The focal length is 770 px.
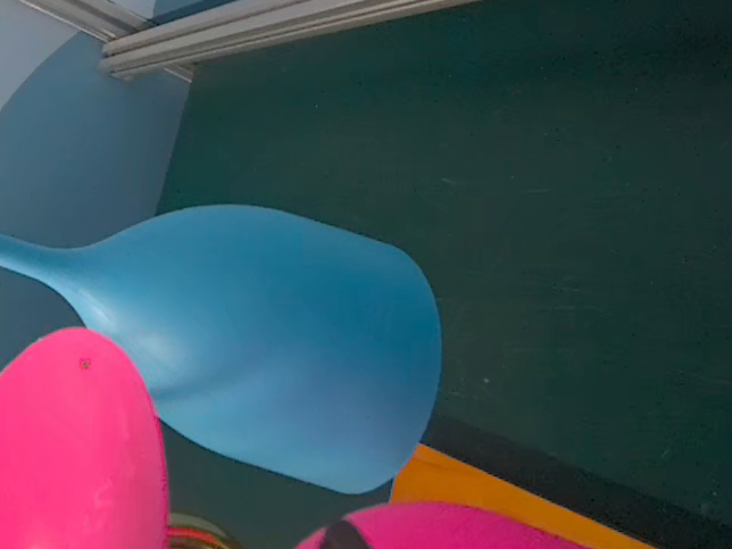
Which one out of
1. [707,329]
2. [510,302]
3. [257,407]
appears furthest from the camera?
[510,302]

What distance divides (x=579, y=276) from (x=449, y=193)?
0.103 meters

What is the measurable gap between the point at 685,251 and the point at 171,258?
0.279 m

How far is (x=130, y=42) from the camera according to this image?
2.560 feet

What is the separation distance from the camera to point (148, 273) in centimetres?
23.3

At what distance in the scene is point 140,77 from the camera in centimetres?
83.9

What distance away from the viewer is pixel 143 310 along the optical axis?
0.231 m

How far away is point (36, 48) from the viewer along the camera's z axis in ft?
2.494

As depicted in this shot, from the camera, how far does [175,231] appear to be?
0.787ft

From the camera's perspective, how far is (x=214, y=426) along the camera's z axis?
0.246 metres

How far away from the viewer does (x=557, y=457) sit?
1.472 feet

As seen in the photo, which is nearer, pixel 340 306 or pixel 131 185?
pixel 340 306

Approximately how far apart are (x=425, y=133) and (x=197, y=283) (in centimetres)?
35.2

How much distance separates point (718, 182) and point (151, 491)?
1.242ft

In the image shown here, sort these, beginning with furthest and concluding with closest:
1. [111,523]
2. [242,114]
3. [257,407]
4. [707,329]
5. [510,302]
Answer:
1. [242,114]
2. [510,302]
3. [707,329]
4. [257,407]
5. [111,523]

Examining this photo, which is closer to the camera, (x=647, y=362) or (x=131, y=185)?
(x=647, y=362)

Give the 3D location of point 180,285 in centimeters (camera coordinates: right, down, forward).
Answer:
(-5.6, 0.3, 23.3)

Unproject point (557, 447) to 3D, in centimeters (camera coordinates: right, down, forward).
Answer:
(8.6, 7.6, 45.0)

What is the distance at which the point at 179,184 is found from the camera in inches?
31.69

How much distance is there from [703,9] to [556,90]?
8.1 cm

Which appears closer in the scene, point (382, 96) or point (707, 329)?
point (707, 329)

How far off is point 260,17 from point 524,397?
330 mm

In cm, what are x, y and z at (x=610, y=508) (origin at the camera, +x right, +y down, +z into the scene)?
(10.2, 9.5, 42.6)
